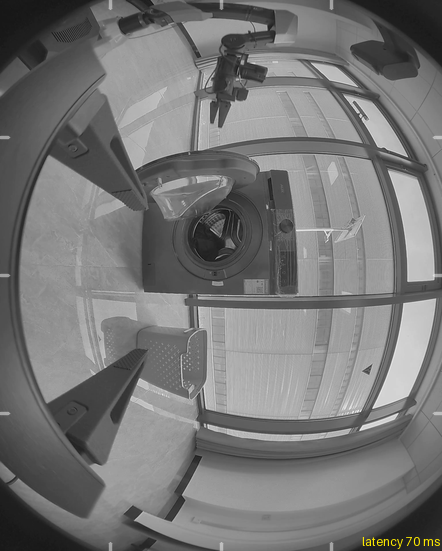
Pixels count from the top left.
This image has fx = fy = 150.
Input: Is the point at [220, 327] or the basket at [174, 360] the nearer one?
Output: the basket at [174, 360]
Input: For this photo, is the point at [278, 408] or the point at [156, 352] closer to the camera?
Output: the point at [156, 352]
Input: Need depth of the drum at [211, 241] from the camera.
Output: about 77.9 cm
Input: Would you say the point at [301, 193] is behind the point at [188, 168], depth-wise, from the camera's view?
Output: yes
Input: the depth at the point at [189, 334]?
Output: about 69.8 cm
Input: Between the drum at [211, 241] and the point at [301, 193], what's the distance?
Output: about 99.8 cm
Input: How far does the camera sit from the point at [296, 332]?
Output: about 113.8 cm
